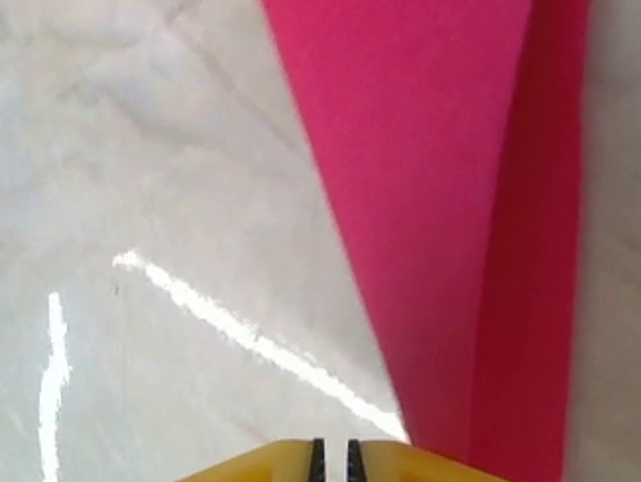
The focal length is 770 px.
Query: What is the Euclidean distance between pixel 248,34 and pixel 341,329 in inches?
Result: 1.6
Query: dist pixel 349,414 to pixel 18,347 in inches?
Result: 3.1
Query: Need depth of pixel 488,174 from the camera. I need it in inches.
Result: 3.3
